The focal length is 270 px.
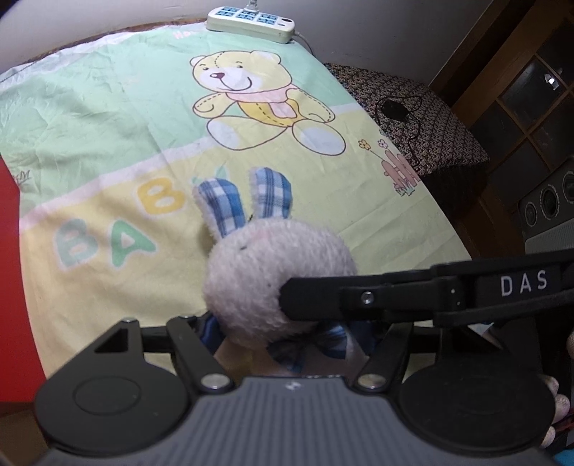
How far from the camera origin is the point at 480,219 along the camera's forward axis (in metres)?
1.174

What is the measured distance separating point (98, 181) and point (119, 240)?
6.6cm

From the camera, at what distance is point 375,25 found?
0.637m

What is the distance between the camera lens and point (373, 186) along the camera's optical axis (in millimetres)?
291

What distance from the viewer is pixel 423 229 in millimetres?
288

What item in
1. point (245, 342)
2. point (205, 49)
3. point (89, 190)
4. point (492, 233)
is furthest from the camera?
point (492, 233)

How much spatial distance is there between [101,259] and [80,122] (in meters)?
0.179

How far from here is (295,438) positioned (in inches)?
1.67

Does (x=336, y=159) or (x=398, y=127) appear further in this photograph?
(x=398, y=127)

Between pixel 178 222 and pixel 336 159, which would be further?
pixel 336 159

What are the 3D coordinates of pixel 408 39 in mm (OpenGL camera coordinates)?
(423, 753, -735)

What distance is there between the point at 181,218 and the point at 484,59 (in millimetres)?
1468

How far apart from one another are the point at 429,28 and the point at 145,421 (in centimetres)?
121.4

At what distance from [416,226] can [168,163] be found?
270mm

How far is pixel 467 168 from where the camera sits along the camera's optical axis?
2.635ft

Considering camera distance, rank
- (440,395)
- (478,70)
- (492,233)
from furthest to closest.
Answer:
1. (492,233)
2. (478,70)
3. (440,395)

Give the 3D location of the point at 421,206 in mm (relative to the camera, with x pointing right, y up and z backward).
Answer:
(156, 40, -306)

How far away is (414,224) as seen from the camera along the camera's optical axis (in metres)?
0.286

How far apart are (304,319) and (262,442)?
7.8 centimetres

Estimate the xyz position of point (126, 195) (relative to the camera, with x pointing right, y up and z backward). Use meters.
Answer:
(-0.142, 0.036, -0.190)

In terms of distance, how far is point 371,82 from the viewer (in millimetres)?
755

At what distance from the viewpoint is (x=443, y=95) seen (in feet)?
3.473

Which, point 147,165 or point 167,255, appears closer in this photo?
point 167,255
